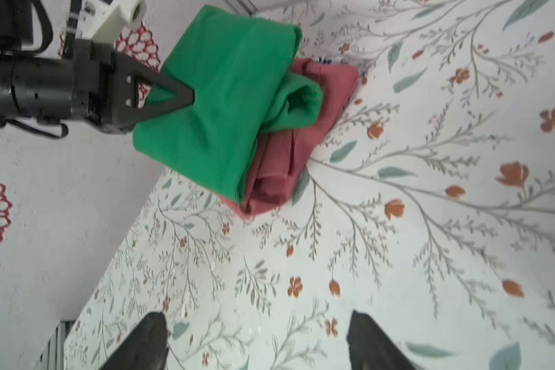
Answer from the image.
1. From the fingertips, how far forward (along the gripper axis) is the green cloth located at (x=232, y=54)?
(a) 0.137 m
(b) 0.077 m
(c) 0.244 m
(c) 0.244 m
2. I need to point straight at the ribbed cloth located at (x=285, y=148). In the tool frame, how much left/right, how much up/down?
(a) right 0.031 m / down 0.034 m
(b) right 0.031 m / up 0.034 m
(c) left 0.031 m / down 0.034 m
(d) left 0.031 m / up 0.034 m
(a) right 0.031 m / down 0.034 m
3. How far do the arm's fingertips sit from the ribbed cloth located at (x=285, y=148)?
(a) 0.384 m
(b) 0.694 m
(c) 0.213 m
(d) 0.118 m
(c) 0.213 m
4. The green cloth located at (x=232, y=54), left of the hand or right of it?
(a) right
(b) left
(b) left
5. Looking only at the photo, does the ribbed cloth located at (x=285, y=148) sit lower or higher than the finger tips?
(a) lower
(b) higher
(b) higher
